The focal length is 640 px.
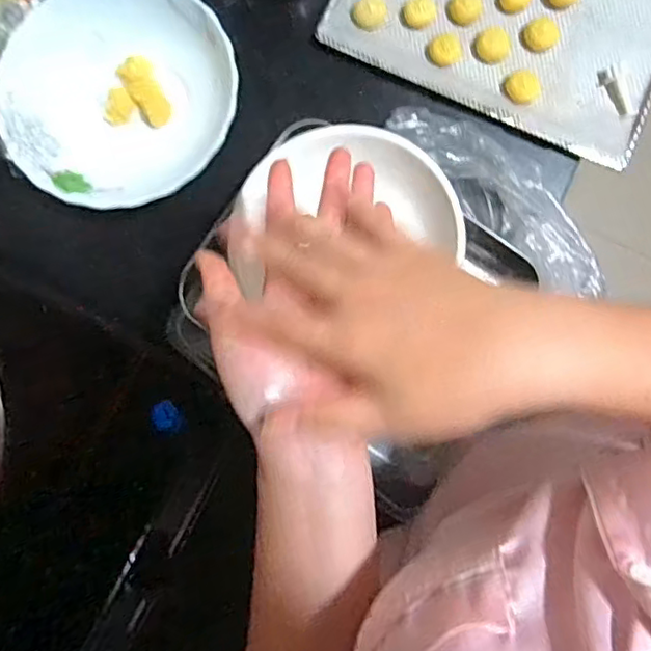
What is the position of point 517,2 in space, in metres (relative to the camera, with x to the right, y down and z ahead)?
(0.177, -0.295, 0.518)

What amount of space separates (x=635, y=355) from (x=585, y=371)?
26 millimetres

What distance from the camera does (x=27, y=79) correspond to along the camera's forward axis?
0.551 metres

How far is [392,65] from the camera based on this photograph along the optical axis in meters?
0.538

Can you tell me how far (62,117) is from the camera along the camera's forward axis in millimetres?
563

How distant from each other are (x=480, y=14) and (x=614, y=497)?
44.3 centimetres

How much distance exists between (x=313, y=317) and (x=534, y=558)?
15.2cm

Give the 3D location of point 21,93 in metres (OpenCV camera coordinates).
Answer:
(-0.258, -0.203, 0.551)

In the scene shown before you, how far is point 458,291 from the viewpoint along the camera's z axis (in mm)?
304

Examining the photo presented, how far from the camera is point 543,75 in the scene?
539mm

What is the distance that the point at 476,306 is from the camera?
0.298 metres

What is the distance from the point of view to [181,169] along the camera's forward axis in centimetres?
53.7

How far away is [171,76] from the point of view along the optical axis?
56.3 centimetres

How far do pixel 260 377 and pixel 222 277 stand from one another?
62 mm

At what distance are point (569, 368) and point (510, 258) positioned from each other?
0.248 m

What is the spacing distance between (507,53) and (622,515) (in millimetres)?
417

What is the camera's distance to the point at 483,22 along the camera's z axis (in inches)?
21.23

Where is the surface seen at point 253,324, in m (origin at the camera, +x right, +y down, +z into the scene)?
(-0.034, -0.005, 0.344)
